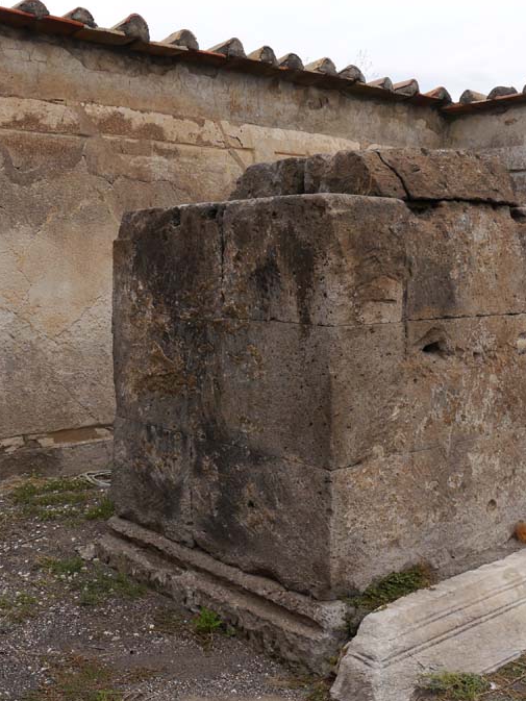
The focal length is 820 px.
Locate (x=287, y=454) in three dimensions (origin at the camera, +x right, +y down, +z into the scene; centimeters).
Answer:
(10, 41, 322)

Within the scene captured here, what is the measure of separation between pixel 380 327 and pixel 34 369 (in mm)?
3130

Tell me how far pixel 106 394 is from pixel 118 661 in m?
2.96

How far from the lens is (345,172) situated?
3248mm

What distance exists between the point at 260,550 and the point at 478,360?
49.2 inches

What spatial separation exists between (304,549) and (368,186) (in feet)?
4.70

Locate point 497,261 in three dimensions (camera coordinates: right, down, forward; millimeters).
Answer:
(1030, -387, 3606)

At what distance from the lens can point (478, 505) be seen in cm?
361

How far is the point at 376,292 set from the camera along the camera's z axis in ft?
10.3

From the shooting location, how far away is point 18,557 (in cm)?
427

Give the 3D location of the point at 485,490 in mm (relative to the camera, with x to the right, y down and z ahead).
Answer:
(1001, 627, 3635)

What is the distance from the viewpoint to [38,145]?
18.0 ft

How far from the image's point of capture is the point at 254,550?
340cm

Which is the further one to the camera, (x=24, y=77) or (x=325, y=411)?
(x=24, y=77)

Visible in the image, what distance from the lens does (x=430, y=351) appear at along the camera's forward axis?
3427 millimetres

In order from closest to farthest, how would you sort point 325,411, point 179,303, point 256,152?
point 325,411
point 179,303
point 256,152

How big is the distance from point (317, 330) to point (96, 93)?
11.3 feet

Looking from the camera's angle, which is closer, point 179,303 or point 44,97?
point 179,303

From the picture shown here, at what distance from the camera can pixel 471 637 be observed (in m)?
3.07

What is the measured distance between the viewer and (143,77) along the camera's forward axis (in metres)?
5.96

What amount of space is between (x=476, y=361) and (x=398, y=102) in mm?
4709

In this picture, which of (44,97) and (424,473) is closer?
(424,473)

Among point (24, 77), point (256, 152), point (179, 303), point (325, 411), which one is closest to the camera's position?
point (325, 411)
